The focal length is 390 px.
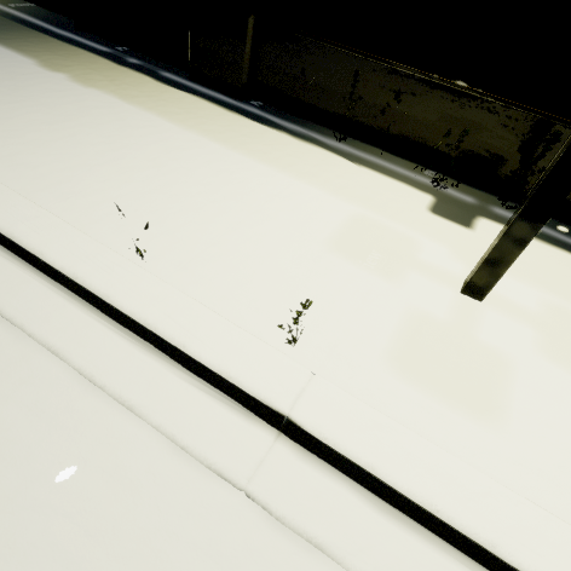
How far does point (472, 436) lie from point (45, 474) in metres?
2.40

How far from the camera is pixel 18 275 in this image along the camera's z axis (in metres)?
2.74

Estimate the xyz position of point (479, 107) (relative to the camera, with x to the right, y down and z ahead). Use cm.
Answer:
(210, -193, 437)

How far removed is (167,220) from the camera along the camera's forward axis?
322cm

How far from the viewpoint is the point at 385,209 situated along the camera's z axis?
406 cm

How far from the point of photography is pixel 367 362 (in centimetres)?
258

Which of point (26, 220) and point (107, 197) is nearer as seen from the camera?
point (26, 220)

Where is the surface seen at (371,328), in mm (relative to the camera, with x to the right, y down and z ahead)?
(614, 312, 2804)

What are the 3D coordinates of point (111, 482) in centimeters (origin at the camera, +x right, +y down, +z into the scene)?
(-93, 105, 199)

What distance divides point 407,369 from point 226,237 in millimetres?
1718

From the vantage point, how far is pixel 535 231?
9.15 feet

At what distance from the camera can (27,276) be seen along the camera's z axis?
273 cm

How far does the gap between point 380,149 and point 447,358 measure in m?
3.27

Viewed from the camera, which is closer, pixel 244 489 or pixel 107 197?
pixel 244 489

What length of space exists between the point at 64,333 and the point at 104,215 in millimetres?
1095

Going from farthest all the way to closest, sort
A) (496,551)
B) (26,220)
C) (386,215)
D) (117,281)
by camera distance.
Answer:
(386,215), (26,220), (117,281), (496,551)

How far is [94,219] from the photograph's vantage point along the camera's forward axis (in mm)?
3056

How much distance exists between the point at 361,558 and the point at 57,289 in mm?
2544

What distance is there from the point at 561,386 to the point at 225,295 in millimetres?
2418

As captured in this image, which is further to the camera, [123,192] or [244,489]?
[123,192]

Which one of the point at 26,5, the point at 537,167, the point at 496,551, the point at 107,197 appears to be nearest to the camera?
the point at 496,551

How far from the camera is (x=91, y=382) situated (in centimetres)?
236

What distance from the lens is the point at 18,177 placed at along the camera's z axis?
10.7ft
